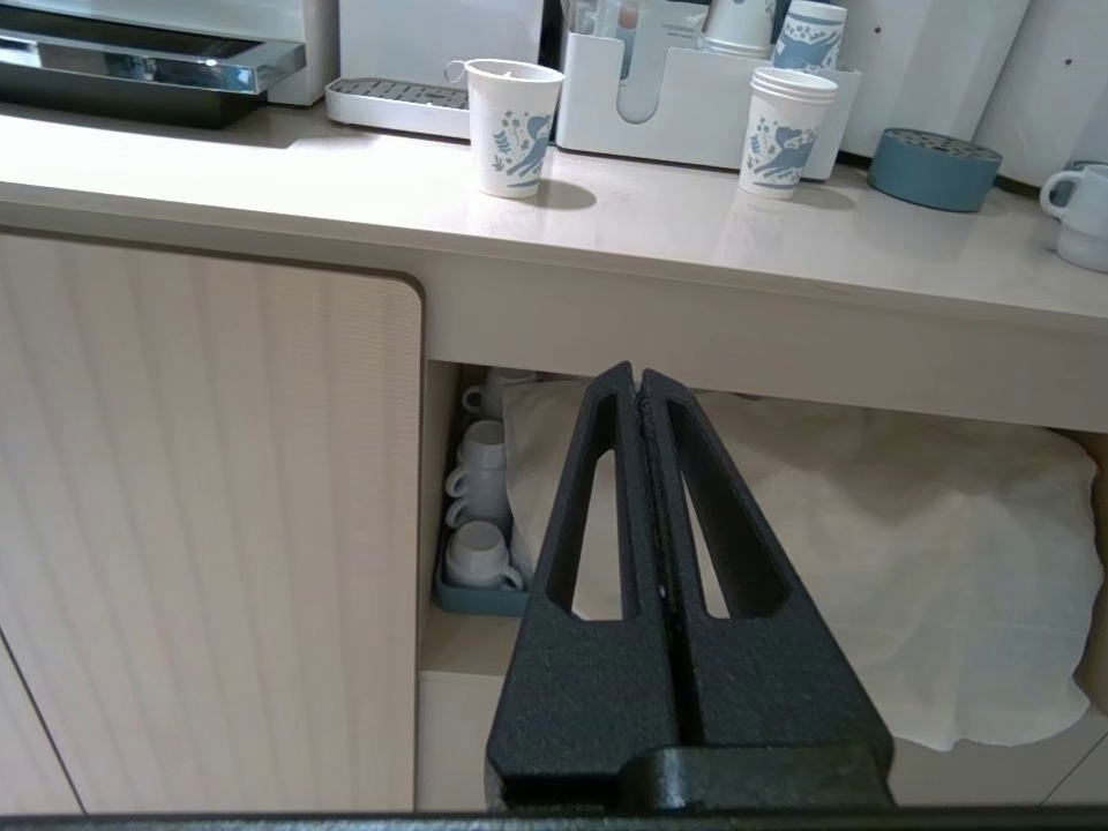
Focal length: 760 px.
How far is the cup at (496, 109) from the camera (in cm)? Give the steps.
Physical size ≈ 10.2 cm
Endpoints: (479, 189), (507, 60)
Size in the image = √((507 - 479)² + (189 - 60)²) = 132 px
Depth = focal length · physical size / size in the image = 760 · 10.2 / 132 = 58.7 cm
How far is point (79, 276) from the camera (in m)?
0.523
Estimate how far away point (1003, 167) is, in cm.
84.6
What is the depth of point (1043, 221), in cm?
77.3
